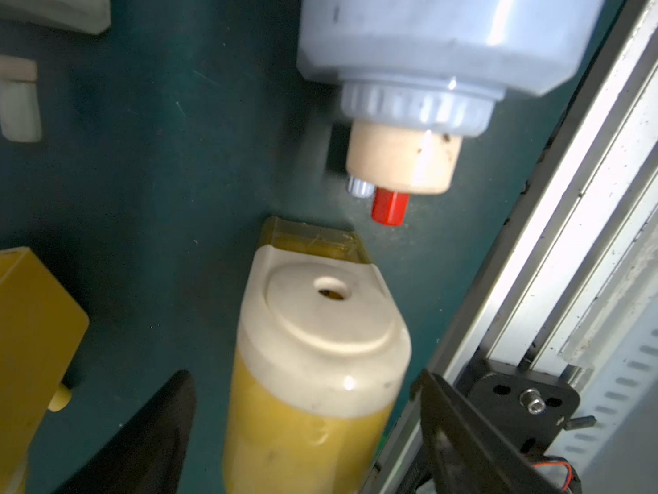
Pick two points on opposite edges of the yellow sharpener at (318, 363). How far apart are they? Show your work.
True size ≈ 4.1 cm
Edge pixels: (235, 354), (405, 373)
Size in pixels = sqrt((405 - 235)^2 + (373 - 354)^2) = 171 px
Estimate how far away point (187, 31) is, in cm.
11.6
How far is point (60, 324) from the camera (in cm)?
13.3
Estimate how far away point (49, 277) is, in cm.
13.1
